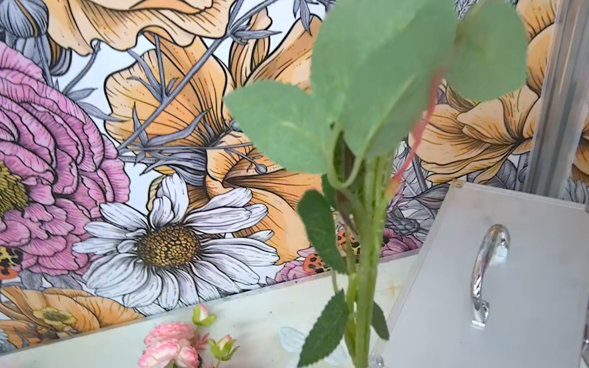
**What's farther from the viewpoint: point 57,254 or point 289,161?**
point 57,254

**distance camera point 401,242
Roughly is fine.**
58 cm

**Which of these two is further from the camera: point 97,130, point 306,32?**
point 97,130

